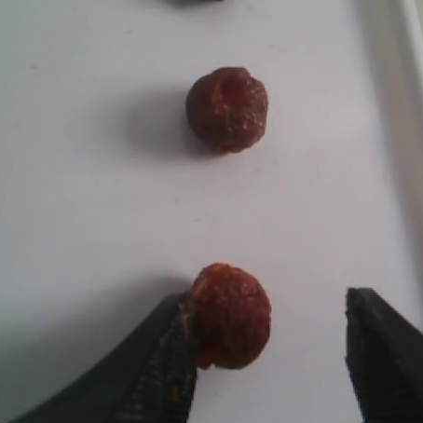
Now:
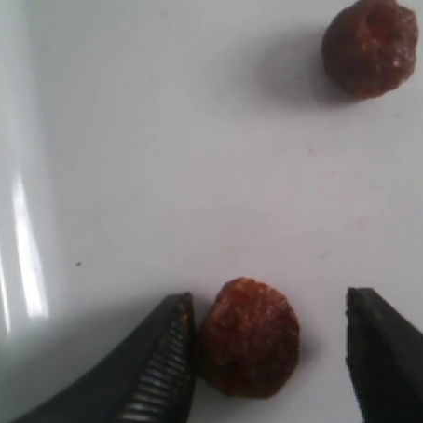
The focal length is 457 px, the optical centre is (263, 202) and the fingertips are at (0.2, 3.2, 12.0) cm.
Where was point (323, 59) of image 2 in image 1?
[188, 118]
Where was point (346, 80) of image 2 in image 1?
[206, 138]
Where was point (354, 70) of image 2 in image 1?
[211, 130]
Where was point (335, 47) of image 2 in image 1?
[196, 109]
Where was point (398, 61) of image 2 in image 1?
[247, 125]
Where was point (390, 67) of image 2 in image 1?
[241, 130]
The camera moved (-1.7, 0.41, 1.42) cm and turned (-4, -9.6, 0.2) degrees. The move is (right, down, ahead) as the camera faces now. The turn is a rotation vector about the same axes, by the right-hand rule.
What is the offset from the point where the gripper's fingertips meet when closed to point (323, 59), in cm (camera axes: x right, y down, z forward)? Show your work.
Same point in image 1: (188, 118)
Lens distortion: small
Corrected for the turn = (188, 118) rotated by (4, 9.6, -0.2) degrees = (264, 86)
Disparity in x = 264 − 323 = -59 px
Pixels from centre = 264 − 263 = 1 px
Depth = (focal length × move right − pixels from centre × move ahead) / disparity = (457 × (-1.7) − 1 × 1.42) / (-59) = (-776.9 − 1.42) / (-59) = -778.32 / (-59) = 13.2 cm
Right of the camera = (x − centre x) × depth / focal length = (323 − 263) × 13.2 / 457 = 1.7 cm
Down from the camera = (y − centre y) × depth / focal length = (59 − 202) × 13.2 / 457 = -4.1 cm
Offset = (right, down, depth) − fingertips = (1.7, -4.1, 13.2) − (0.2, 3.2, 12.0) = (1.5, -7.3, 1.2) cm
Between the fingers? no
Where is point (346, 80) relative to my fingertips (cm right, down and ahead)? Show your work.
Same point in image 1: (206, 138)
Lens distortion: small
Corrected for the turn = (206, 138) rotated by (4, 9.6, -0.2) degrees = (282, 106)
Disparity in x = 282 − 346 = -64 px
Pixels from centre = 282 − 263 = 19 px
Depth = (focal length × move right − pixels from centre × move ahead) / disparity = (457 × (-1.7) − 19 × 1.42) / (-64) = (-776.9 − 26.98) / (-64) = -803.88 / (-64) = 12.6 cm
Right of the camera = (x − centre x) × depth / focal length = (346 − 263) × 12.6 / 457 = 2.3 cm
Down from the camera = (y − centre y) × depth / focal length = (80 − 202) × 12.6 / 457 = -3.4 cm
Offset = (right, down, depth) − fingertips = (2.3, -3.4, 12.6) − (0.2, 3.2, 12.0) = (2.1, -6.6, 0.6) cm
Between the fingers? no
